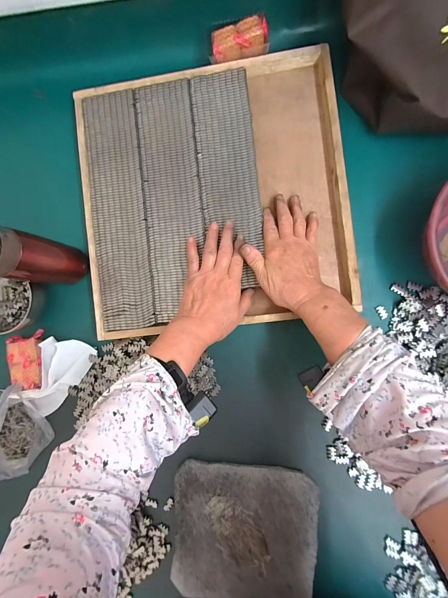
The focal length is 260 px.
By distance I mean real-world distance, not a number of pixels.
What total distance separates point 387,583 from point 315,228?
0.53m

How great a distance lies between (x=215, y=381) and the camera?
0.42m

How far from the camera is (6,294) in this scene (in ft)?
1.43

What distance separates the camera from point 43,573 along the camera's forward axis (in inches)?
7.23

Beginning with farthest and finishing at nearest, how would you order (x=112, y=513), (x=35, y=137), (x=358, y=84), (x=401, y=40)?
1. (x=35, y=137)
2. (x=358, y=84)
3. (x=401, y=40)
4. (x=112, y=513)

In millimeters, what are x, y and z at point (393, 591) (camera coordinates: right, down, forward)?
(246, 426, 382)

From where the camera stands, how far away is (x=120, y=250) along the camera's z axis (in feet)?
1.36

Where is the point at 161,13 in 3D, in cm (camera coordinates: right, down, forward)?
(-9.3, -42.6, 39.1)

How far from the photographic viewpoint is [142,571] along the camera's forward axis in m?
0.42

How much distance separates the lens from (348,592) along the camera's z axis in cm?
39.2

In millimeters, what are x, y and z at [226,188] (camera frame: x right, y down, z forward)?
(4, -168, 399)

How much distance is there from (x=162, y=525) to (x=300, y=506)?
223mm

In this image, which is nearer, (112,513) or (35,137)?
(112,513)

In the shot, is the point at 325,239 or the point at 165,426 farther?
the point at 325,239

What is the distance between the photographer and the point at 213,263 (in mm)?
364

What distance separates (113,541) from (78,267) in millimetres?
357

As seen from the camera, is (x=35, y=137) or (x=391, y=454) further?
(x=35, y=137)

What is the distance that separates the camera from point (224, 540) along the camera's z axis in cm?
40.5

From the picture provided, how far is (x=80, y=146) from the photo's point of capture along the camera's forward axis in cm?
41.8

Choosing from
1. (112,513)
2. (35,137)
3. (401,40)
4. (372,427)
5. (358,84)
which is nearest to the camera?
(112,513)

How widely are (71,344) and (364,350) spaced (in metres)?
0.43

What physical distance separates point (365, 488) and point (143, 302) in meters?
0.44

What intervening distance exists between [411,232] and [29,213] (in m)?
0.81
